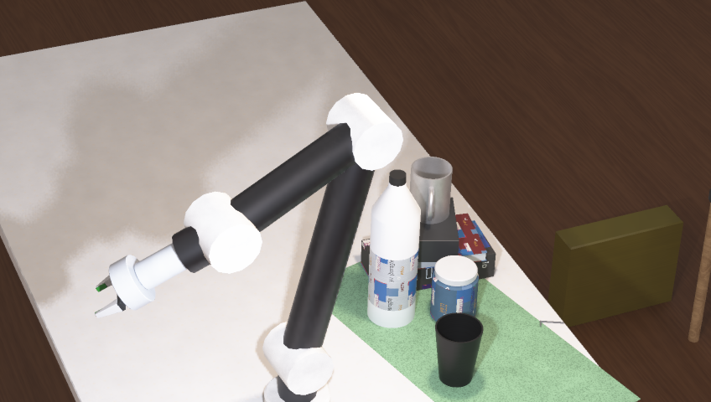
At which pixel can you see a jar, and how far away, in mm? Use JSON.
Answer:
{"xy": [454, 286], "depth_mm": 3424}

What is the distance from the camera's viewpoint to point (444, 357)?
3.305 m

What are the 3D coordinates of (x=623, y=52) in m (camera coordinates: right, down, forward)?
(0.857, -0.476, 6.090)

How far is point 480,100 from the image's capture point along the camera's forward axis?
583.2cm

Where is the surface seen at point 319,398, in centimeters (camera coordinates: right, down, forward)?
(-6.2, 33.8, 325.9)

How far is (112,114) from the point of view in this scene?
4034mm

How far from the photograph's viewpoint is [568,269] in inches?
189.57

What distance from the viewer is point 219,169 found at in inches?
152.62

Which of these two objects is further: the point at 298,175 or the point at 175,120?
the point at 175,120

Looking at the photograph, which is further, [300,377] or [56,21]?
[56,21]

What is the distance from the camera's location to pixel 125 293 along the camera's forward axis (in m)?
2.899

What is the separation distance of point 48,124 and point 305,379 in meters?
1.081

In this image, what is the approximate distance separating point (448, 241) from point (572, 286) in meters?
1.427

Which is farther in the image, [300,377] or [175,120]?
[175,120]

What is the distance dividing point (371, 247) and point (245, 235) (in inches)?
22.82

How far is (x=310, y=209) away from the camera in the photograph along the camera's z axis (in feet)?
12.371

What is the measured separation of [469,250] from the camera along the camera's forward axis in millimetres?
3547

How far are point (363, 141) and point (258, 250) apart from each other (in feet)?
0.803

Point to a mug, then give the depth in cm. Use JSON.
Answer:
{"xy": [432, 188], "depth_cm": 347.1}
